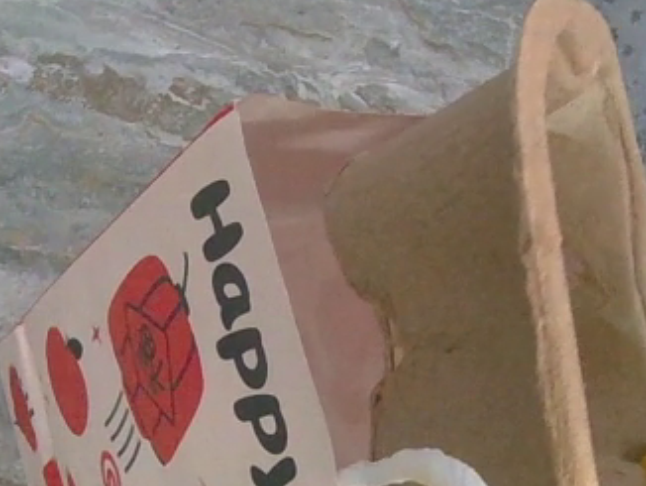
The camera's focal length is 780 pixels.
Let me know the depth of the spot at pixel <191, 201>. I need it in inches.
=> 8
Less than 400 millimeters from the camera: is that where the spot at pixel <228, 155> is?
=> yes
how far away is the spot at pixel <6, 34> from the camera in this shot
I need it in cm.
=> 41
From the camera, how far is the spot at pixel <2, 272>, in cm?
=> 37
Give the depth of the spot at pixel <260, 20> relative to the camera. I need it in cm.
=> 49
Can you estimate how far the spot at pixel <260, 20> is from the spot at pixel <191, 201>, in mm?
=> 321
